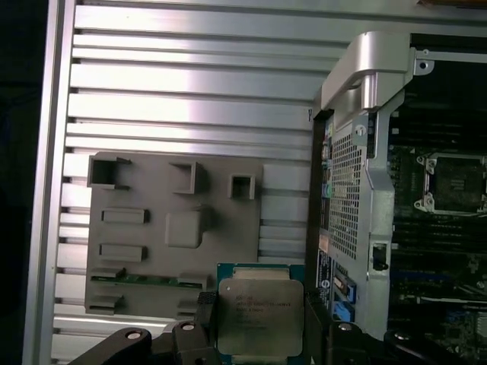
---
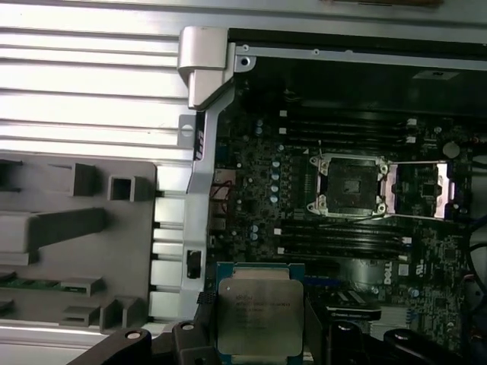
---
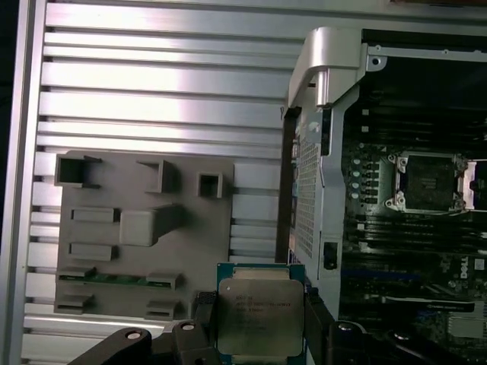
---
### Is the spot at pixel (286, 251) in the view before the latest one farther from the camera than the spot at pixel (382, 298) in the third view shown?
Yes

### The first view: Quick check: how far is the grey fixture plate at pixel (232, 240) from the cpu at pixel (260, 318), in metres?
~0.237 meters

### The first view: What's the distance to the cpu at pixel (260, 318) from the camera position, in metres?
~0.150 meters

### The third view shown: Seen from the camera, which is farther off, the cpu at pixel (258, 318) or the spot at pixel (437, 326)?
The spot at pixel (437, 326)

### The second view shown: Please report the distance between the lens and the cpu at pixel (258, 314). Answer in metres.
~0.150 meters

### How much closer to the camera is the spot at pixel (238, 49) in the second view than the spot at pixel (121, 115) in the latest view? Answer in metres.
0.182 meters

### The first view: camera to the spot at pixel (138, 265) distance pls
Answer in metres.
~0.386 meters

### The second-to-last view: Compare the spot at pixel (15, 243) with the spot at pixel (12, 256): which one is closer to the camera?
The spot at pixel (15, 243)

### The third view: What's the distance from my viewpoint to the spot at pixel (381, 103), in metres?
~0.359 meters

